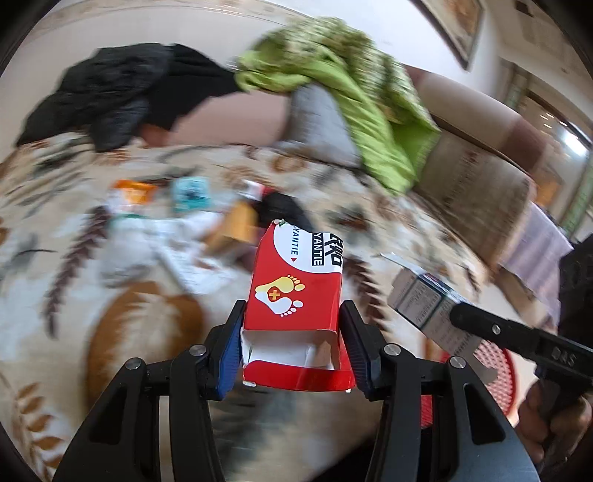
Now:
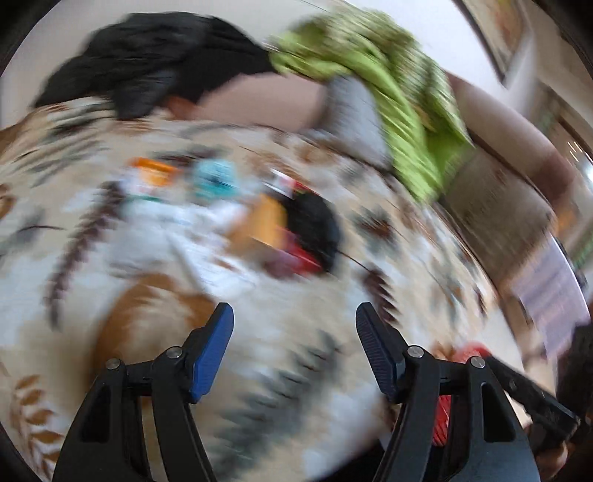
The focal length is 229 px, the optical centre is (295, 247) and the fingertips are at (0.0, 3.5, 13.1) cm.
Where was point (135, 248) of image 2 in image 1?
[123, 258]
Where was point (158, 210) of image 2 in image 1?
[140, 225]
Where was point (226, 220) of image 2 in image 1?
[202, 228]
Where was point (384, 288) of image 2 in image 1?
[365, 275]
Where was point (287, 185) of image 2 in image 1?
[257, 191]
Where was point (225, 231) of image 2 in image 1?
[203, 237]
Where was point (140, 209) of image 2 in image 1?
[124, 224]
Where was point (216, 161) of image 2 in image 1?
[191, 178]
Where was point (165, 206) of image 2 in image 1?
[147, 221]
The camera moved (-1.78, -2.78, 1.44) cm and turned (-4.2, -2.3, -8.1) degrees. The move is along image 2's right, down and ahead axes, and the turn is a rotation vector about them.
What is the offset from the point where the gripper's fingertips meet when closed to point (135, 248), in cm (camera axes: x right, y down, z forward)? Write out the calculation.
Match in image 1: (123, 258)
Lens distortion: too large to triangulate
Depth ~ 16.5 cm
Right of the camera ~ -14.0 cm
Down from the camera ~ 0.2 cm
From the fingertips = (right, down, depth) - fingertips = (-14.0, 0.2, 16.5) - (0.0, 3.5, 13.1) = (-14.0, -3.3, 3.4) cm
Between the fingers? no
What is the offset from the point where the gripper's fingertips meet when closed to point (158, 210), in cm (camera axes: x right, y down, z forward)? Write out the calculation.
Match in image 1: (140, 225)
Lens distortion: too large to triangulate
Depth ~ 21.3 cm
Right of the camera ~ -14.9 cm
Down from the camera ~ -3.9 cm
From the fingertips = (right, down, depth) - fingertips = (-14.9, -3.9, 21.3) - (0.0, 3.5, 13.1) = (-14.9, -7.4, 8.2) cm
Between the fingers? no
